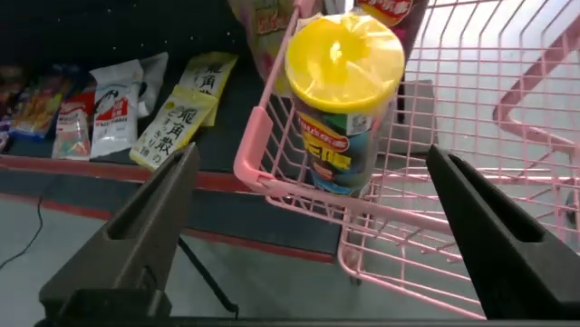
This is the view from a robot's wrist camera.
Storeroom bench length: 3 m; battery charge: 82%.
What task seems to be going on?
Handling groceries at a shopping cart

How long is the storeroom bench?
3 m

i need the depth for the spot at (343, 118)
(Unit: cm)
17.3 cm.

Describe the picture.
A gripper faces a pink wire cart holding a yellow-lidded container, with packaged snacks on a dark shelf to the left.

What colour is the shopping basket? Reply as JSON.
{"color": "pink"}

